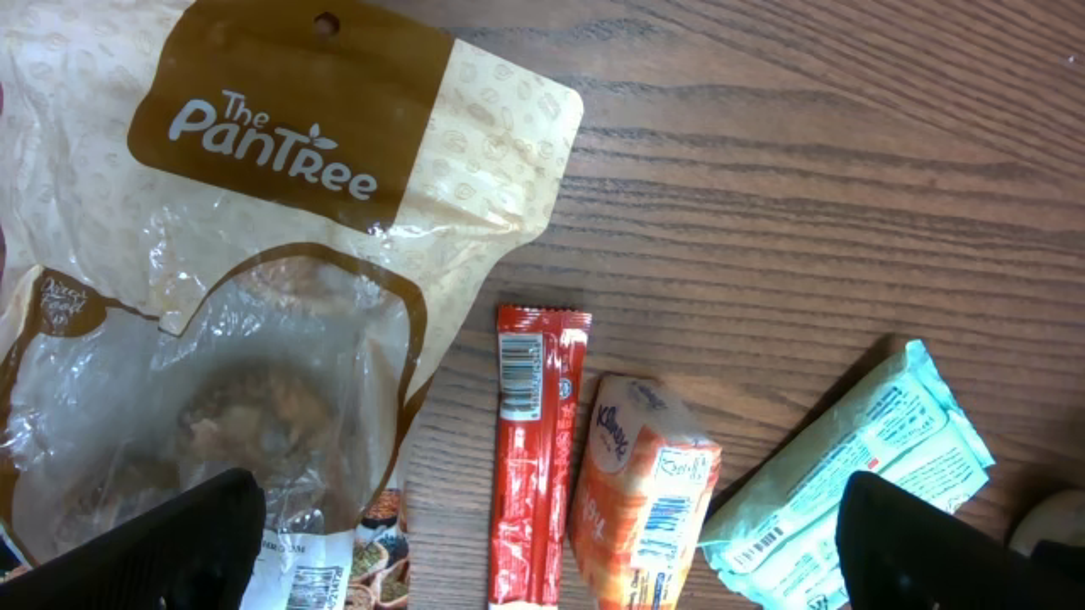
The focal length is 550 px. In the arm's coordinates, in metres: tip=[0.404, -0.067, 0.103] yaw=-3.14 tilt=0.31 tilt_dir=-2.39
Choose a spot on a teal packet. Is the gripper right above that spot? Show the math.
Teal packet: at (894, 432)
Going straight down, the gripper lands at: (471, 327)
Offset right in the picture ≈ 0.170 m
Offset up in the picture ≈ -0.047 m
Picture right, in the arm's axes = (cos(yaw), sin(yaw)) = (cos(-3.14), sin(-3.14)) = (-1.000, -0.002)
Picture up, in the arm's axes = (-sin(yaw), cos(yaw)) = (0.002, -1.000)
Move = offset right * picture right + offset up * picture up = 0.170 * (-1.000, -0.002) + (-0.047) * (0.002, -1.000) = (-0.170, 0.047) m
New position = tip + move = (0.404, -0.067) + (-0.170, 0.047) = (0.234, -0.020) m
Length of the move = sqrt((-0.170)^2 + 0.047^2) = 0.176 m
Lined up (within 0.02 m)? 0.176 >= 0.02, so no
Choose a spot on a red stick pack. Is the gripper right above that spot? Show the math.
Red stick pack: at (539, 332)
Going straight down, the gripper lands at: (471, 327)
Offset right in the picture ≈ 0.024 m
Offset up in the picture ≈ -0.001 m
Picture right, in the arm's axes = (cos(yaw), sin(yaw)) = (cos(-3.14), sin(-3.14)) = (-1.000, -0.002)
Picture up, in the arm's axes = (-sin(yaw), cos(yaw)) = (0.002, -1.000)
Move = offset right * picture right + offset up * picture up = 0.024 * (-1.000, -0.002) + (-0.001) * (0.002, -1.000) = (-0.024, 0.001) m
New position = tip + move = (0.404, -0.067) + (-0.024, 0.001) = (0.380, -0.066) m
Length of the move = sqrt((-0.024)^2 + 0.001^2) = 0.024 m
Lined up (within 0.02 m)? 0.024 >= 0.02, so no
